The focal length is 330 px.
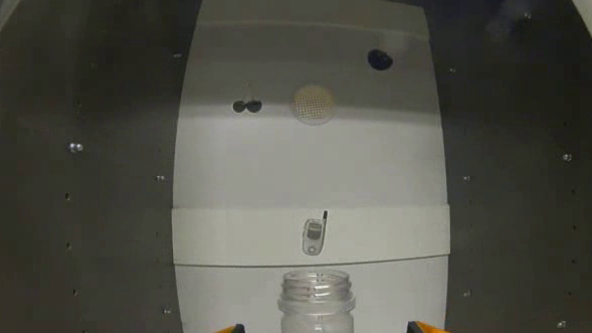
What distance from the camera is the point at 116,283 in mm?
198

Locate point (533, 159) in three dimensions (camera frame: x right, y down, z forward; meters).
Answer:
(0.201, -0.010, 0.221)

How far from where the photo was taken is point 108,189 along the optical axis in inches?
8.11

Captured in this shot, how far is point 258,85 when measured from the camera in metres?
0.390

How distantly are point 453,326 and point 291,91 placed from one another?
39.6 cm

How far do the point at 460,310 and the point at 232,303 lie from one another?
0.271 meters

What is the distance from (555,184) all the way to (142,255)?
0.355m

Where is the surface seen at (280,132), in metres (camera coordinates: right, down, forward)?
(-0.018, -0.046, 0.378)

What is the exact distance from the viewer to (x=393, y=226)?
14.06 inches

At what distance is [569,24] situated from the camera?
15.6 centimetres

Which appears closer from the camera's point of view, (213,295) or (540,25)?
(540,25)

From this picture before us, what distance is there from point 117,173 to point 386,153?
29.7cm

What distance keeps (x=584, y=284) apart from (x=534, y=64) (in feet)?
0.686

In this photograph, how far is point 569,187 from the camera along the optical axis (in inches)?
6.92

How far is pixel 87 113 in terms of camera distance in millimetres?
176

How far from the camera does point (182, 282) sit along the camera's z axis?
0.330 meters

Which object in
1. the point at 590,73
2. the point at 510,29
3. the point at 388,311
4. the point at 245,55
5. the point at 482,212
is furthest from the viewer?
the point at 245,55

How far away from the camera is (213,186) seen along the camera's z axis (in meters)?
0.355

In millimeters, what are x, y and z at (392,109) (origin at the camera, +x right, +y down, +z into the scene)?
(123, -86, 397)

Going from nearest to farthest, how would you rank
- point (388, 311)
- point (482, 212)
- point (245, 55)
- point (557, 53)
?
point (557, 53), point (482, 212), point (388, 311), point (245, 55)

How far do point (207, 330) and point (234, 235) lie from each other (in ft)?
0.445

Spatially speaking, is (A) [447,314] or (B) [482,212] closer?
(B) [482,212]

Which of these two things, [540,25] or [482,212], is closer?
[540,25]
